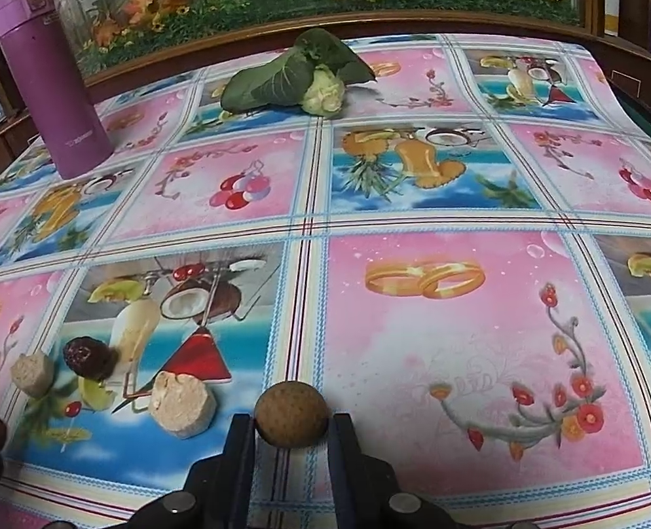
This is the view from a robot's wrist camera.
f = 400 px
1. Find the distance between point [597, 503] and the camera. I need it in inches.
3.7
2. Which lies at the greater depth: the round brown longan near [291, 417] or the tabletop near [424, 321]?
tabletop
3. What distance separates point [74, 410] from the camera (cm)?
14.4
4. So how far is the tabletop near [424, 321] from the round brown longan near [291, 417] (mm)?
73
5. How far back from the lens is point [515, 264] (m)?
0.179
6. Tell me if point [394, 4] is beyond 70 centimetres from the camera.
yes
